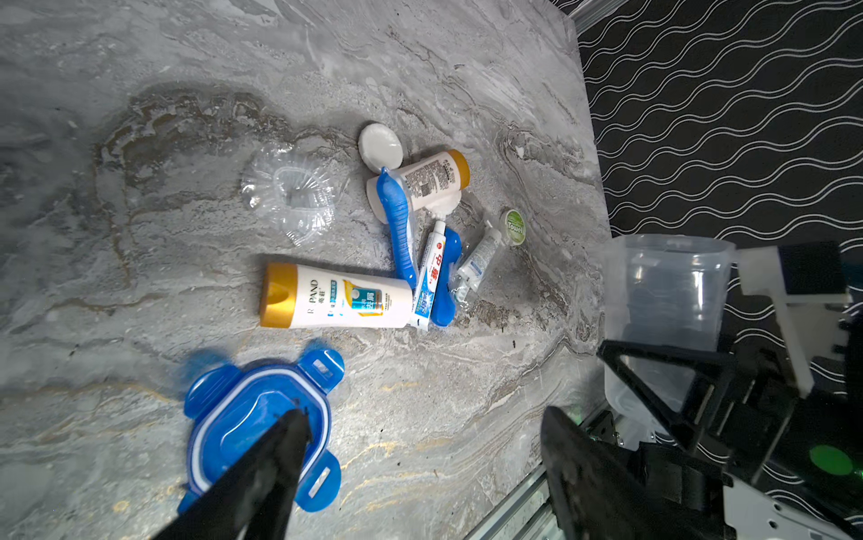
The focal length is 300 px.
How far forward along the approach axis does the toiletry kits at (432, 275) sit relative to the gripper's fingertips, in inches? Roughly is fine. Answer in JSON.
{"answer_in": 8}
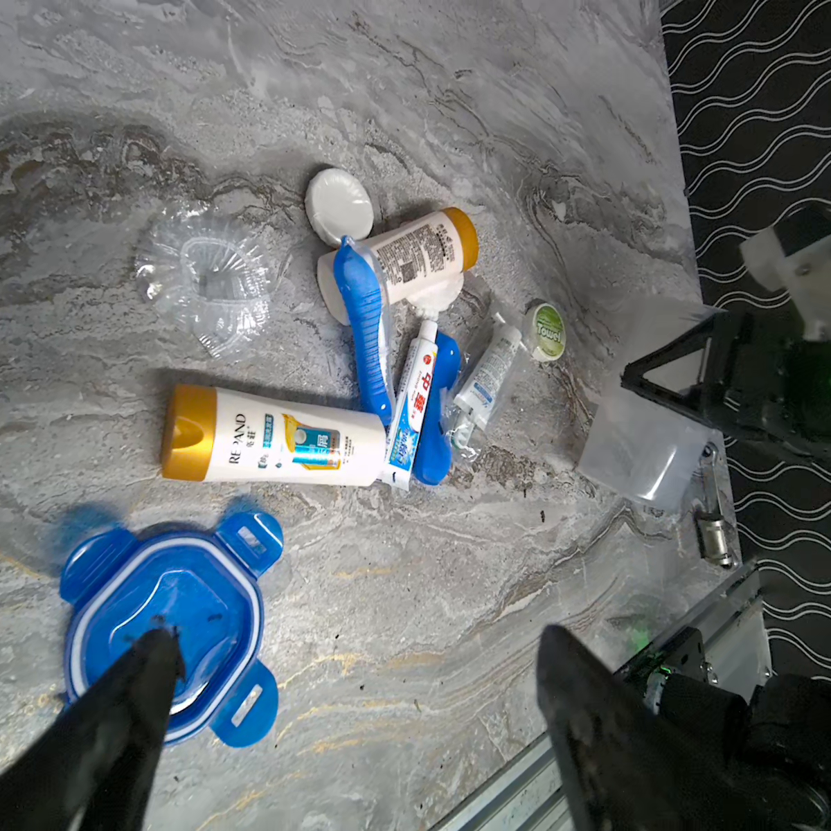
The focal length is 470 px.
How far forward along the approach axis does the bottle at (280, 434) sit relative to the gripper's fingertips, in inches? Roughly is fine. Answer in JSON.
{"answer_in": 6}
